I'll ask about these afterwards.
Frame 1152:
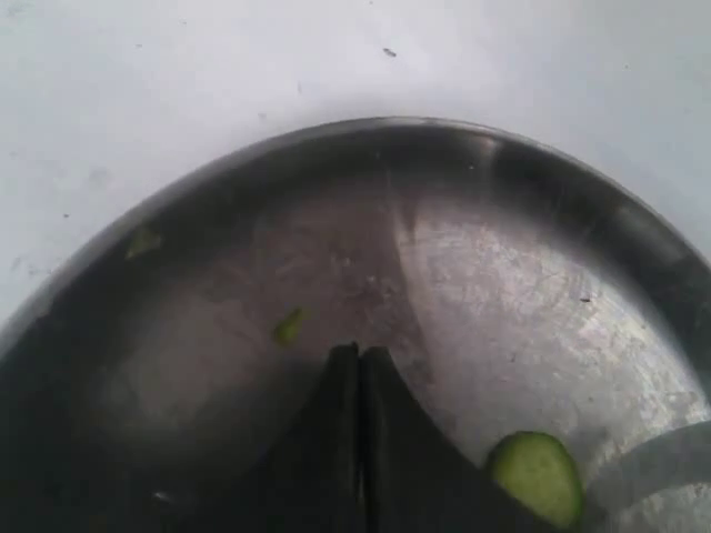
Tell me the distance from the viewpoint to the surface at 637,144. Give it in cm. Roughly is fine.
23
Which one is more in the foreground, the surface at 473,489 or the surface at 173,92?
surface at 473,489
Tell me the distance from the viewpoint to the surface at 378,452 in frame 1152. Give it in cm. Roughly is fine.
8
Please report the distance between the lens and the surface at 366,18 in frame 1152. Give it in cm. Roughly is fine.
18
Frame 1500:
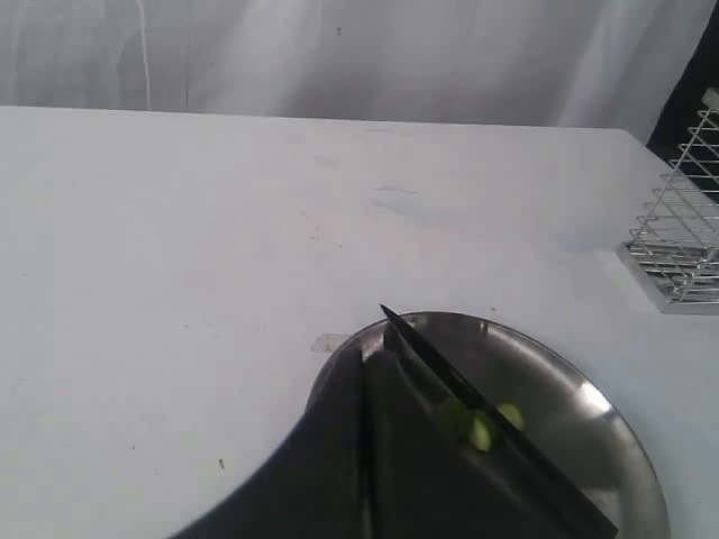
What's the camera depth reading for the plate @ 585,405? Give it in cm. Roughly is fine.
43
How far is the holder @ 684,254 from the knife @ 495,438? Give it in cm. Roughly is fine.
40
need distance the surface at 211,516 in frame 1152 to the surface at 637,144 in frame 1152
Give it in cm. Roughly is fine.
22
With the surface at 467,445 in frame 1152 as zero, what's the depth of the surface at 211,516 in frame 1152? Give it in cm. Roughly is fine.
-8
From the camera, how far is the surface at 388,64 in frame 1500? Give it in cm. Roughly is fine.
79
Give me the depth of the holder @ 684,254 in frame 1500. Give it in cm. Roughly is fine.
65
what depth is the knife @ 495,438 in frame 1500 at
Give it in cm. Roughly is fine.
40
